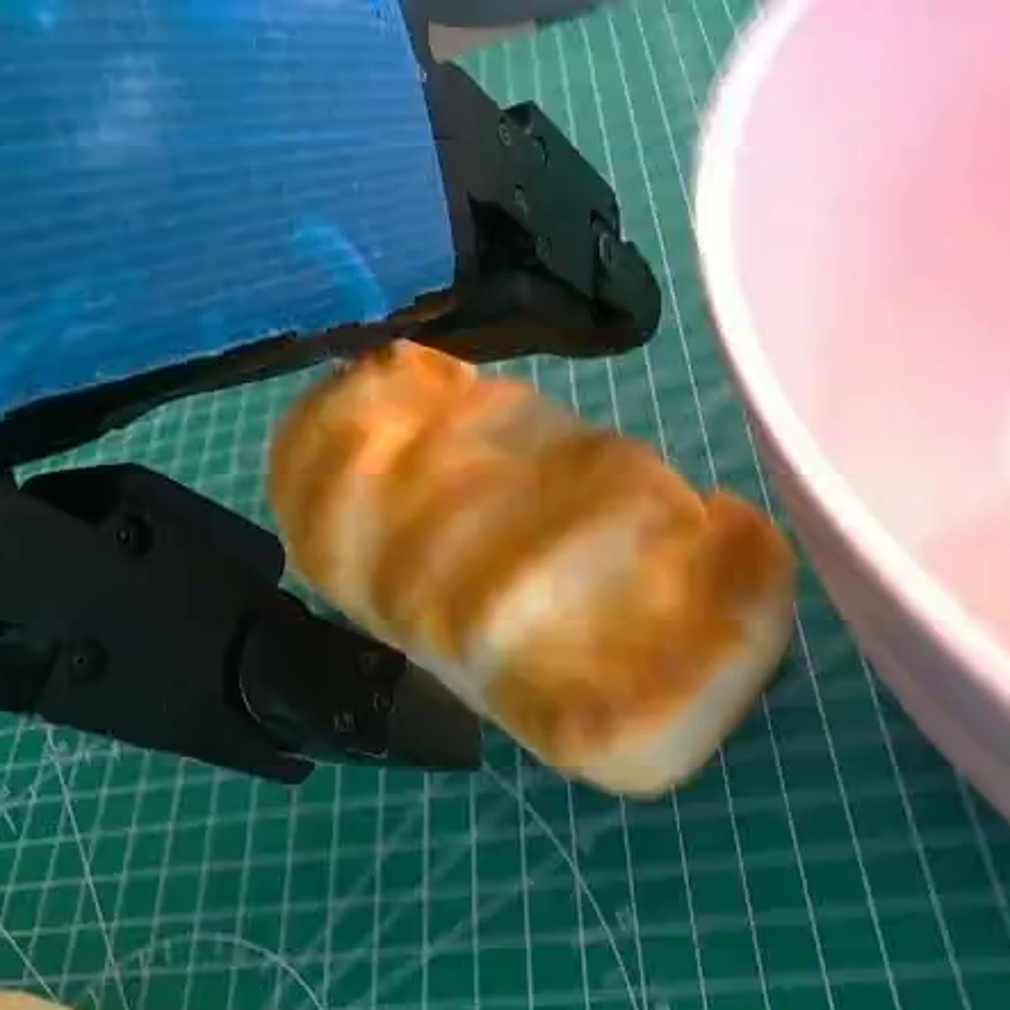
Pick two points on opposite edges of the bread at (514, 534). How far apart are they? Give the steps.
Actual span: about 10.3 cm
Opposite edges: (315, 386), (747, 708)
Span in pixels = sqrt((747 - 315)^2 + (708 - 386)^2) = 539 px
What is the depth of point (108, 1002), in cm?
17.4
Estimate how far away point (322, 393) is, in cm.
18.2
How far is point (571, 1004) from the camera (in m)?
0.150
